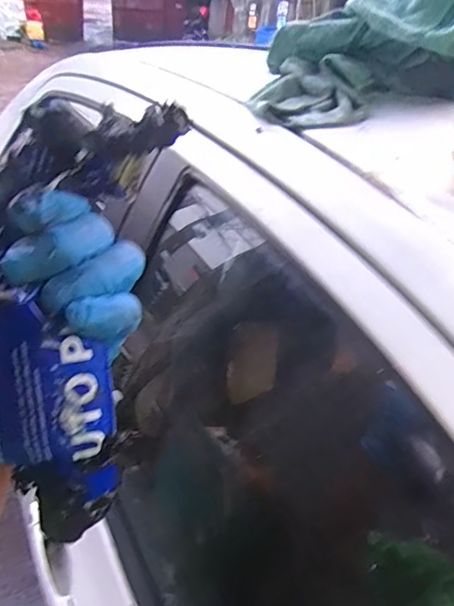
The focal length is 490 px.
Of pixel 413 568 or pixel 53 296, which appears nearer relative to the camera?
pixel 53 296

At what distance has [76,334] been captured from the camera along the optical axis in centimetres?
20.9

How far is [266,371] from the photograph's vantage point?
847mm

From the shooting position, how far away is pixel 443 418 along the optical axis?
1.071 ft

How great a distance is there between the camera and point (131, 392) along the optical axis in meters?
2.427

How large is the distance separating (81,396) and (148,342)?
227.4 cm

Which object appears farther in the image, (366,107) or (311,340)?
(311,340)

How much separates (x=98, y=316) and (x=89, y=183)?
2.91 inches

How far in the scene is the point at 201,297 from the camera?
2.444 meters

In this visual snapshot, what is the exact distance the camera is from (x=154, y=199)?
639mm

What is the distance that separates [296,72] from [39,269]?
0.544m

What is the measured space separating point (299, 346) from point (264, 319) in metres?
0.670

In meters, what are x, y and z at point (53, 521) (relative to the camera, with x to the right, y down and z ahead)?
(-0.077, 0.097, 0.213)

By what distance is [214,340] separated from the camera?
2397 mm

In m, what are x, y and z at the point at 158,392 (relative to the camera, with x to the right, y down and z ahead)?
(-0.337, 0.444, 2.394)

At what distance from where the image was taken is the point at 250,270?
242.1cm

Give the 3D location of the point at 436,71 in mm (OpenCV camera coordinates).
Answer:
(275, -305, 648)

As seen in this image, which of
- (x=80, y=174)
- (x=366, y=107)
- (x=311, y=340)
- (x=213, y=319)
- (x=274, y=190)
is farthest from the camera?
(x=213, y=319)

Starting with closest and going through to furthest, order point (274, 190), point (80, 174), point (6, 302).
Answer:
point (6, 302)
point (80, 174)
point (274, 190)

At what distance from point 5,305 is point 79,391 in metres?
0.048

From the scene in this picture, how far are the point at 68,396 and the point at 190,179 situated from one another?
0.449m

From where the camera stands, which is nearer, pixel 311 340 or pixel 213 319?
pixel 311 340

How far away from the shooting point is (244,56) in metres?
1.390
